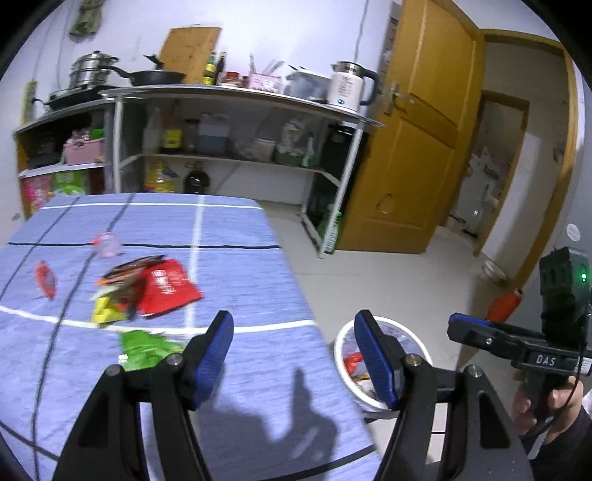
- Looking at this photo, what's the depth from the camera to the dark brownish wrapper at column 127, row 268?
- Depth: 22.0 cm.
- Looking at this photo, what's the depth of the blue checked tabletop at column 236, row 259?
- Depth: 32.3 cm.
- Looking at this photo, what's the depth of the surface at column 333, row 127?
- Depth: 117.2 cm.
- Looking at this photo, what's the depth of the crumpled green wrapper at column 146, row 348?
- Depth: 14.8 cm.
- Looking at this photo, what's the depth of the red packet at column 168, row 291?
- Depth: 23.2 cm.
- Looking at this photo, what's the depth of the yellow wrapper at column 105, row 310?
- Depth: 16.8 cm.
